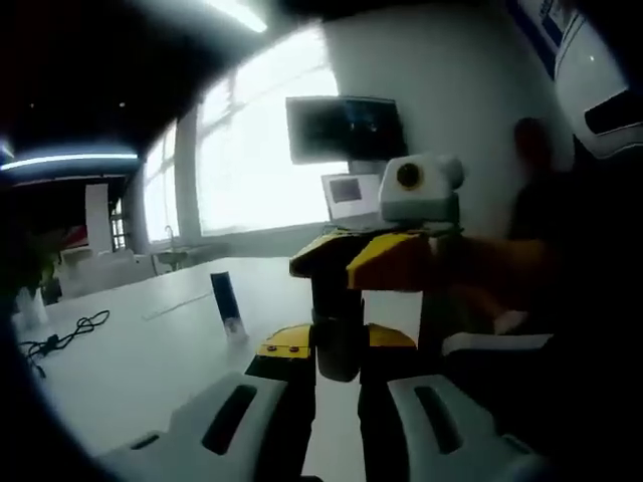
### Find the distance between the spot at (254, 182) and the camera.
1.62 m.

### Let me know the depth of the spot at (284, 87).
1.40 m.

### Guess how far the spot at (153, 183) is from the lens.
2.58 m.

